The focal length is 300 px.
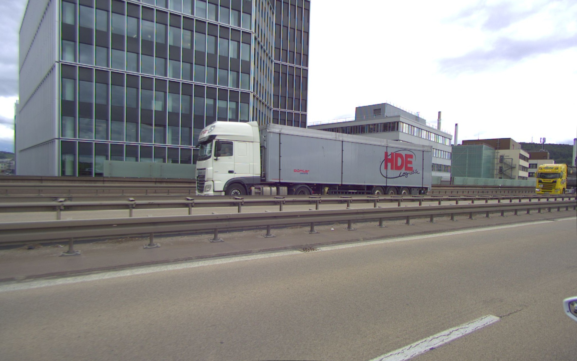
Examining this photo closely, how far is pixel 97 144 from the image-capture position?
35.9m

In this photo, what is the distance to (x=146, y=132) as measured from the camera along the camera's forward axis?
38.3m

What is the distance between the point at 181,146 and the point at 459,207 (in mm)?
36488

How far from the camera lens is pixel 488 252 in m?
6.38

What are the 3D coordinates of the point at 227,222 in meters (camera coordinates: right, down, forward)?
(-1.38, 0.83, 6.48)

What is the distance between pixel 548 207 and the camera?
54.6 ft

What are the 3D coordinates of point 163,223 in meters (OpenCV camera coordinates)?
(-2.50, 0.78, 5.82)

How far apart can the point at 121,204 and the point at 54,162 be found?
35.9 meters

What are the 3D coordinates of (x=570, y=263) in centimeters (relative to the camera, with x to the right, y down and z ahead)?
(528, 146, 559)

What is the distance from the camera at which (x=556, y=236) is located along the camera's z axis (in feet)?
28.2

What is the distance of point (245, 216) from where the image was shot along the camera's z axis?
22.2 feet

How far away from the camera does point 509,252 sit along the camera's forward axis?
255 inches

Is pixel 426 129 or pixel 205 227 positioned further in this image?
pixel 426 129

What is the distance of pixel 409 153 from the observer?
67.9ft

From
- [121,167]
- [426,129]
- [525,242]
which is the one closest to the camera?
[525,242]

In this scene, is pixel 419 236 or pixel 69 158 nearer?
pixel 419 236

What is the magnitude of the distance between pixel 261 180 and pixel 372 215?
6.40 metres

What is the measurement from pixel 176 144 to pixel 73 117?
11.6 metres

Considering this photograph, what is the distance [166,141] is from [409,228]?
37.2 meters

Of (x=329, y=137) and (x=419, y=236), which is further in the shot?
(x=329, y=137)

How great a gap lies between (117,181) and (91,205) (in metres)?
12.6

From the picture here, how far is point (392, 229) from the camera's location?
28.4 feet

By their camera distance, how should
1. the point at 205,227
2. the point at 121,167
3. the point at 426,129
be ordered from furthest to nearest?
the point at 426,129, the point at 121,167, the point at 205,227
